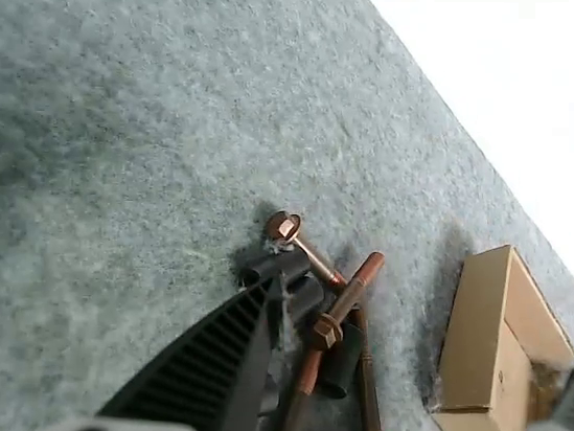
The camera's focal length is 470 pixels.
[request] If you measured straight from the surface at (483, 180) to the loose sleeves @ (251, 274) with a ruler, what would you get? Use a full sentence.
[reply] The loose sleeves @ (251, 274) lies at a distance from the surface at (483, 180) of about 37.0 centimetres.
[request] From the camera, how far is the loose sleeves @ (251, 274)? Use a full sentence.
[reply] In this image, the depth of the loose sleeves @ (251, 274) is roughly 20.5 centimetres.
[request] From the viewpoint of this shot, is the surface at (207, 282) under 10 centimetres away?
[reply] nope
